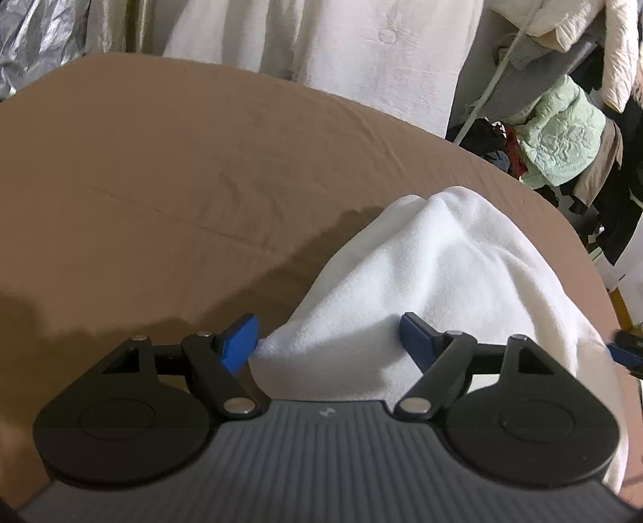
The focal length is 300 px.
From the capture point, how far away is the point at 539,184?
110.2 cm

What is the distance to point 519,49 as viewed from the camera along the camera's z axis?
2.179 feet

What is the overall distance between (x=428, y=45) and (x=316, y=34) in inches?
12.82

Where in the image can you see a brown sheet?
(181, 180)

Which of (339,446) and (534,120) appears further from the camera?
(534,120)

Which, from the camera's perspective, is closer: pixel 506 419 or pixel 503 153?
pixel 506 419

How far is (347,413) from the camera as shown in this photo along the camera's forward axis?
0.214 ft

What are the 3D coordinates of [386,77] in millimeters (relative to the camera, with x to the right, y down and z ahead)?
(168, -510, 717)

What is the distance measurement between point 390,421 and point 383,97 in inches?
34.46

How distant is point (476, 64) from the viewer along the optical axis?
0.874 metres

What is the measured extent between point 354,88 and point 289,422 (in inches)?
33.11

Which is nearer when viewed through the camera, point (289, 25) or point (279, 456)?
point (279, 456)

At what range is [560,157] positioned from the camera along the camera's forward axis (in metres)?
0.970

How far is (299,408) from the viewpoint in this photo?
0.220 feet

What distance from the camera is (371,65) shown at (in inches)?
27.08

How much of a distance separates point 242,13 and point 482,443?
93.7cm

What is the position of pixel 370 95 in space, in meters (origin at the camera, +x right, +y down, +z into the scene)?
(0.125, -0.465, 0.751)

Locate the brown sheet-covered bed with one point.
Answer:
(161, 180)

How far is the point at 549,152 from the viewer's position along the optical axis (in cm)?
98.5
